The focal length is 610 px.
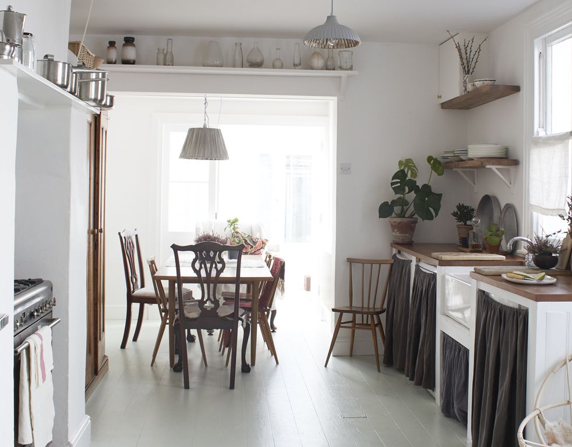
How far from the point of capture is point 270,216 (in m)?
7.59

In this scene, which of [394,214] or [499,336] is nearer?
[499,336]

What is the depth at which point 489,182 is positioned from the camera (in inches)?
189

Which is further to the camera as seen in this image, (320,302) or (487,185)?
(320,302)

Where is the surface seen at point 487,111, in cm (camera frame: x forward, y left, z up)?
(478, -161, 89)

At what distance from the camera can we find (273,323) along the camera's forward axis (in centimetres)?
617

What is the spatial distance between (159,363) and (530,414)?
319 cm

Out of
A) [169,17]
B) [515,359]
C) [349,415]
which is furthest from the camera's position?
[169,17]

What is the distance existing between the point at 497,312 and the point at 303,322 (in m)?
3.62

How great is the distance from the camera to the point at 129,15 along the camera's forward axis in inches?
174

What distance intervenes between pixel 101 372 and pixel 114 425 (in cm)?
97

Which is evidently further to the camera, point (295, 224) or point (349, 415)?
point (295, 224)

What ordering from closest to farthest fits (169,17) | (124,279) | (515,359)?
(515,359)
(169,17)
(124,279)

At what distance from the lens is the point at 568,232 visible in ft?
11.4

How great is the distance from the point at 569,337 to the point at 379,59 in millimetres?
3187

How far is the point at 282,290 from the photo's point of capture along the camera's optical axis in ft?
20.3

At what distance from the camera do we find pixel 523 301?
2.72 meters

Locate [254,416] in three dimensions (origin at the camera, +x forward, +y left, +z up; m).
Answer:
(3.74, 0.19, -1.17)

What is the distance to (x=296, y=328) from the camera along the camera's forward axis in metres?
6.15

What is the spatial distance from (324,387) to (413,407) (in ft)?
2.19

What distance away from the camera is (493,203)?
4671 millimetres

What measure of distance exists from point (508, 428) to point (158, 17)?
355 centimetres

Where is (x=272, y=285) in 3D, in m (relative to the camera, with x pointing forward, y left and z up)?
(4.98, 0.11, -0.50)
